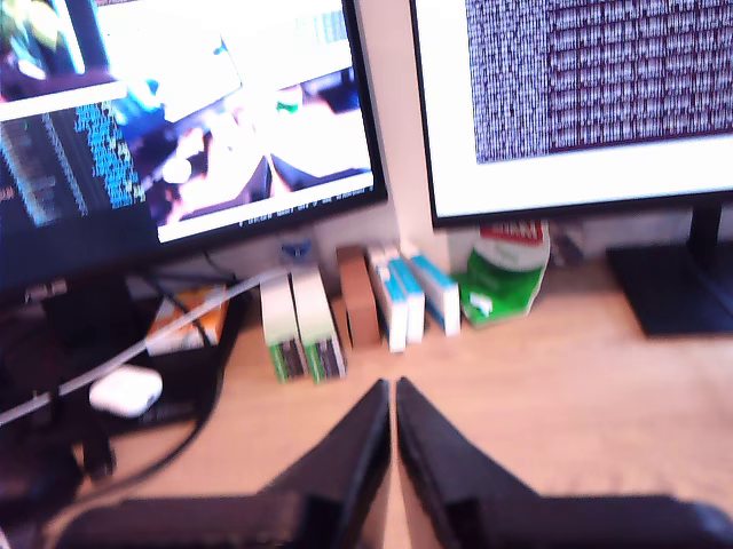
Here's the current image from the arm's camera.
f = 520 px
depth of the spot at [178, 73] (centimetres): 44.3
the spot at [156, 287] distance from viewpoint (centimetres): 55.4
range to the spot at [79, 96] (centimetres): 42.5
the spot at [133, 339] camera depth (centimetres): 57.4
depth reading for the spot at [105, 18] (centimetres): 41.0
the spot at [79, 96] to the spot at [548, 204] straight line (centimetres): 40.7
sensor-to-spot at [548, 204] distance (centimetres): 46.7
